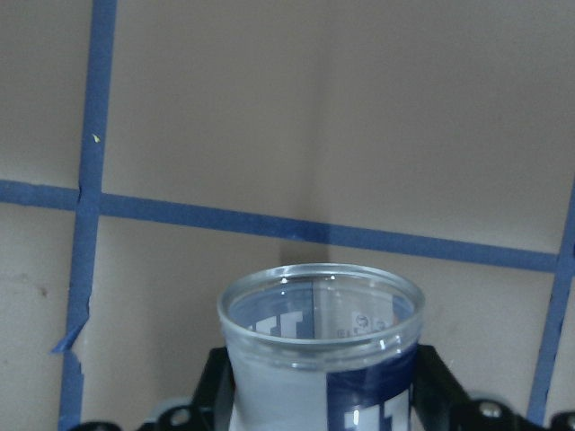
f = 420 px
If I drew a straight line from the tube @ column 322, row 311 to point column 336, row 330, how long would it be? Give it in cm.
1 centimeter

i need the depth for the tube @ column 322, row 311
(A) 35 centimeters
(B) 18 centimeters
(B)

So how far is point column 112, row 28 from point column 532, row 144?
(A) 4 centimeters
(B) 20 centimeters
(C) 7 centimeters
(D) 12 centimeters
(B)

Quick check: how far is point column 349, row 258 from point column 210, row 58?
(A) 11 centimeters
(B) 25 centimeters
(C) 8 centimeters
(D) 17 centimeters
(A)

